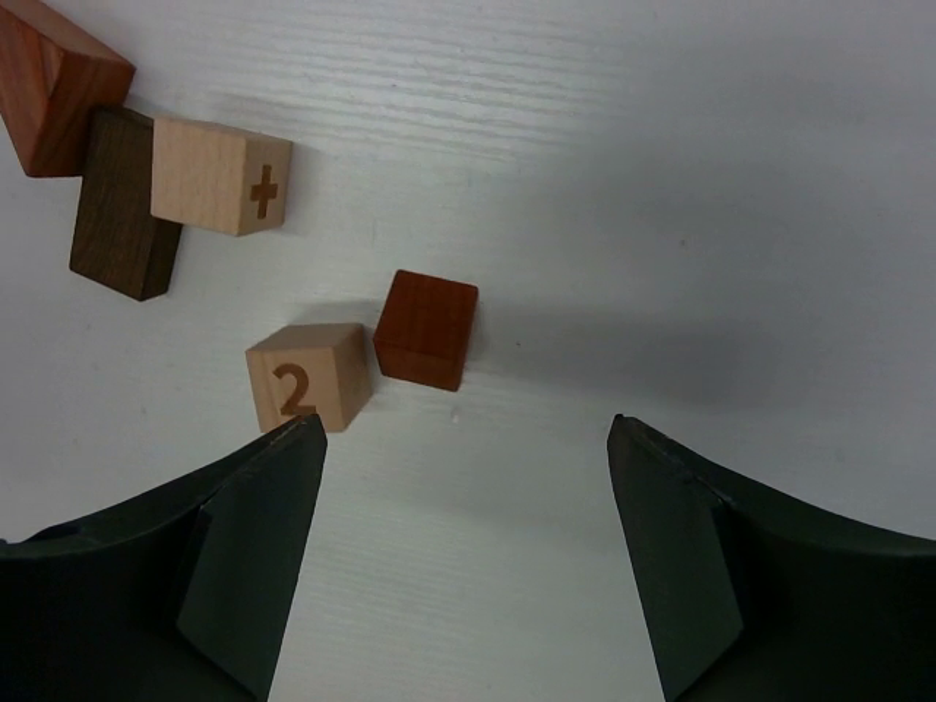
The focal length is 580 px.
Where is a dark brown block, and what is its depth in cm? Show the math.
Pixel: (125, 205)
Opposite edges: (118, 291), (145, 116)
Size in pixels = √((145 - 118)² + (291 - 116)²) = 177 px
Physical size ≈ 6.0 cm
Distance = focal length × physical size / size in pixels = 580 × 6.0 / 177 = 19.7 cm
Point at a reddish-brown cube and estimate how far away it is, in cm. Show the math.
Pixel: (426, 329)
Opposite edges: (412, 381), (435, 277)
Size in pixels = √((435 - 412)² + (381 - 277)²) = 107 px
Physical size ≈ 3.7 cm
Distance = focal length × physical size / size in pixels = 580 × 3.7 / 107 = 20.1 cm
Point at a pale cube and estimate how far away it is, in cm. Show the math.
Pixel: (221, 176)
Opposite edges: (152, 166), (287, 191)
Size in pixels = √((287 - 152)² + (191 - 166)²) = 137 px
Physical size ≈ 4.0 cm
Distance = focal length × physical size / size in pixels = 580 × 4.0 / 137 = 16.9 cm
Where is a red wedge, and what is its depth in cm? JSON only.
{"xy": [51, 88], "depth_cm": 16.8}
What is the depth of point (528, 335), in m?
0.199
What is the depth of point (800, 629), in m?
0.062
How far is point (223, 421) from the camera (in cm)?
22.8
